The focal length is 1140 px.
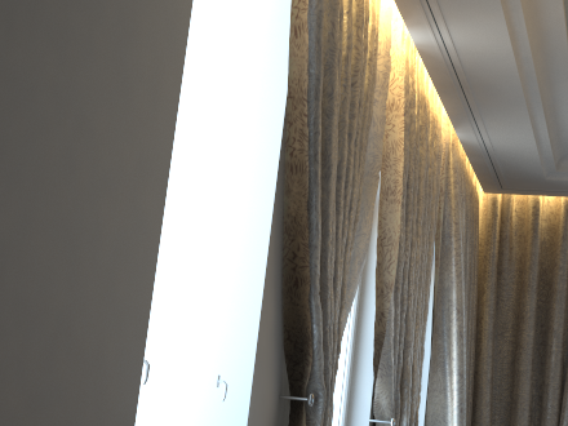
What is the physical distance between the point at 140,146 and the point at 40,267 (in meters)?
0.83

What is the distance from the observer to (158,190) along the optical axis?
449 centimetres

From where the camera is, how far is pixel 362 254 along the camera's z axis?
283 inches

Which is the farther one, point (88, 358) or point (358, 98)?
point (358, 98)

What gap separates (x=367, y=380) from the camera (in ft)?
27.7

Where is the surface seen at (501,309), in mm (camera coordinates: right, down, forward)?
(2291, 1013, 11991)

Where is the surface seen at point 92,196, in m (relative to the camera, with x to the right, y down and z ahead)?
(-0.66, -0.05, 3.96)

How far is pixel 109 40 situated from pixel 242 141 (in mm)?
2062

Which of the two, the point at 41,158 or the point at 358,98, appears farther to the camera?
the point at 358,98

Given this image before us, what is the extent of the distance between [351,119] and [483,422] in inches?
225

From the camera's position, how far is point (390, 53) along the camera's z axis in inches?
325

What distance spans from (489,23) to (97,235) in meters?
4.30

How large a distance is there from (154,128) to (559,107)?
6033mm

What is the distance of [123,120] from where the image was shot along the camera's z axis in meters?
4.17

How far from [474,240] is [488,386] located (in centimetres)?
151

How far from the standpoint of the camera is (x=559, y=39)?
8244 millimetres

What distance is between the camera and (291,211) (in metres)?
6.02

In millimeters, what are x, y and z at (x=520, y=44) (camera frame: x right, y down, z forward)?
(1657, -1176, 8020)

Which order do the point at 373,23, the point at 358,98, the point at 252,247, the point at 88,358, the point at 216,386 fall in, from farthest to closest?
1. the point at 373,23
2. the point at 358,98
3. the point at 252,247
4. the point at 216,386
5. the point at 88,358

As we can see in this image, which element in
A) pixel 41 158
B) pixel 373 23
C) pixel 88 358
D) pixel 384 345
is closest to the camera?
pixel 41 158

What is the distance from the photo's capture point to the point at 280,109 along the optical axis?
6019 millimetres

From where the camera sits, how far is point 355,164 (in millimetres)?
6844

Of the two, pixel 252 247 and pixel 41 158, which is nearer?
pixel 41 158
